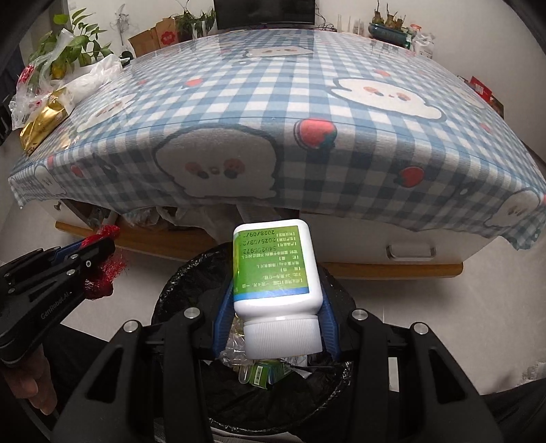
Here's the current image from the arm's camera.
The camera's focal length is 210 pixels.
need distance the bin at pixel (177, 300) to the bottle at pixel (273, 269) 0.258 m
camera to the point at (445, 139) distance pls 0.115 m
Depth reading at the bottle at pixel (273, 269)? 0.092 m
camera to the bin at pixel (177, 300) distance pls 0.282 m
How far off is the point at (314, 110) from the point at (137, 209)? 0.235 m
